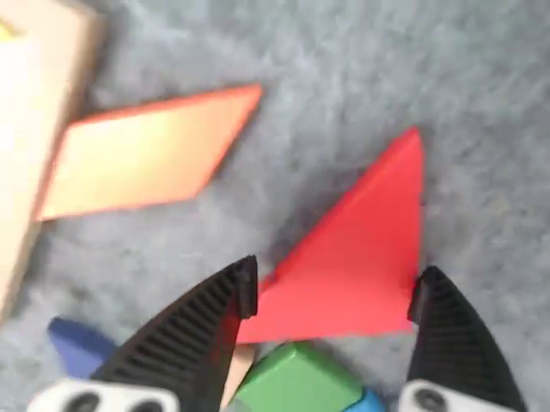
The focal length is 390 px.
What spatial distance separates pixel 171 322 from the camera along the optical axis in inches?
3.79

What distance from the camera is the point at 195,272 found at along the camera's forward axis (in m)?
0.134

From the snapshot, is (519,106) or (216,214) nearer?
(519,106)

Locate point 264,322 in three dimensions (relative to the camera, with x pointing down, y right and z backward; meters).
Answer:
(0.040, -0.006, -0.134)

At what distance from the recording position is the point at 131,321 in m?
0.146

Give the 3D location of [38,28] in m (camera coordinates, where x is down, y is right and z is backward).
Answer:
(-0.040, -0.055, -0.087)

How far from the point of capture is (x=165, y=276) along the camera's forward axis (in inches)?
5.33

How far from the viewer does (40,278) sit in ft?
0.454

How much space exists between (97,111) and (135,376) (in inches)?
2.73

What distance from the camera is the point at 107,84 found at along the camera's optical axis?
103 mm

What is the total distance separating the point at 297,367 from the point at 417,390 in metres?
0.075

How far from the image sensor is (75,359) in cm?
14.3

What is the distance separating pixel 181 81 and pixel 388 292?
0.292 feet

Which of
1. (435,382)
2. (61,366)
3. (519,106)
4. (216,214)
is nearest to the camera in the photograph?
(435,382)

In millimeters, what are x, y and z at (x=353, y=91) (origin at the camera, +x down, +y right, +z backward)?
(-30, 18, -101)

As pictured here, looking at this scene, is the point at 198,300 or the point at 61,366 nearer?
the point at 198,300

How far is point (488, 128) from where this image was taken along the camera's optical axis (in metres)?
0.104

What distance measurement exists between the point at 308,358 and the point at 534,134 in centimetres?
10.2

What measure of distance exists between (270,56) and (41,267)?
10.8 cm

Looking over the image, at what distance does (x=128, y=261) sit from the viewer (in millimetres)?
133

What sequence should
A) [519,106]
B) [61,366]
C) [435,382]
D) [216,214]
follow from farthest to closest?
[61,366] → [216,214] → [519,106] → [435,382]

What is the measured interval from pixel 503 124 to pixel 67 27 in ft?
0.359
